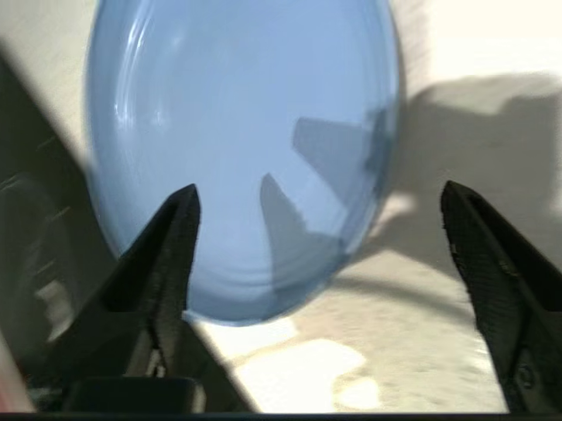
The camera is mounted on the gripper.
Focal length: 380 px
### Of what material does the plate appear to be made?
It appears to be made of a smooth, glossy material, such as plastic or glazed ceramic.

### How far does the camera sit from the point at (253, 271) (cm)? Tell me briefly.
About 20.5 centimeters.

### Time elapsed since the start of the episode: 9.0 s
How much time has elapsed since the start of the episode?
A total of 9.0 s has elapsed since the start of the episode.

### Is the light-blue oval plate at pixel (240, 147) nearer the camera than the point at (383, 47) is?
No

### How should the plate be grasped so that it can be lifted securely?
Grip it gently by the rim.

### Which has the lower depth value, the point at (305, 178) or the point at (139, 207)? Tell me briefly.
The point at (305, 178), it seems.

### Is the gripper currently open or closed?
The gripper is open.

